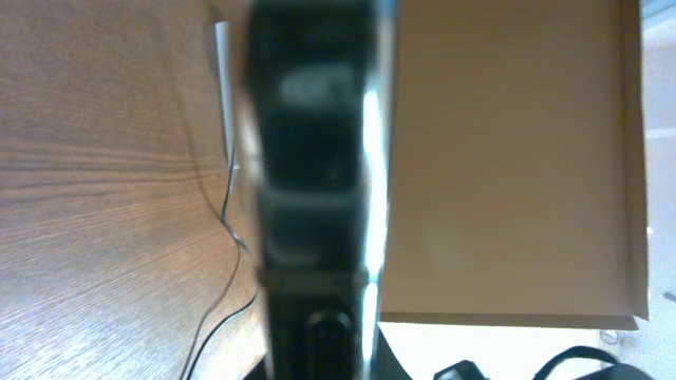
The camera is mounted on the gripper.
Does point (559, 111) sit beyond the 570 mm mark from the camera?
=> Yes.
Depth-wise, how much farther is point (57, 170) than point (374, 355) in mm? A rough figure will do. Answer in a sentence.
=> Depth difference is 166 mm.
Tell me the distance between the camera and point (517, 105). (Unit: mm) A rough figure will do. Tell me briefly.
=> Looks like 824 mm.
Which one is closer up, point (155, 97) or point (527, 55)? Answer in a sentence.
=> Point (155, 97) is nearer the lens.
What's the z-distance of point (172, 98) from the camera in mm? A rough figure will do. Tell me briefly.
=> Looks like 360 mm.
Estimate how far point (155, 97) lies from point (374, 355) in the physical scene. (Unit: mm) A rough figure will do. Tell me briefly.
=> Close to 350 mm.
